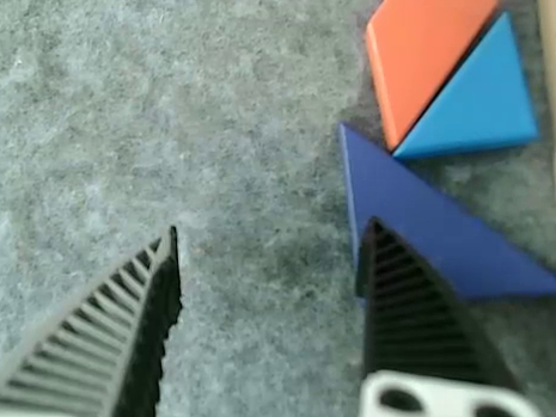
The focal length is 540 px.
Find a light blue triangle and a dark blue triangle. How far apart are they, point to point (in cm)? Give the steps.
Light blue triangle: at (478, 100), depth ~ 13.6 cm
Dark blue triangle: at (435, 226), depth ~ 13.2 cm
Offset across the image ~ 3.4 cm
Depth offset = 13.6 - 13.2 = 0.4 cm
Straight-line distance = sqrt(offset across the image**2 + depth offset**2) = sqrt(3.4**2 + 0.4**2) = 3.4 cm
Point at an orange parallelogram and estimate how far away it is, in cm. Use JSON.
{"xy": [433, 17], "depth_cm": 14.5}
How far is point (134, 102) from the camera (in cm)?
16.9
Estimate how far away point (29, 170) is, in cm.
17.4
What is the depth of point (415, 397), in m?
0.076
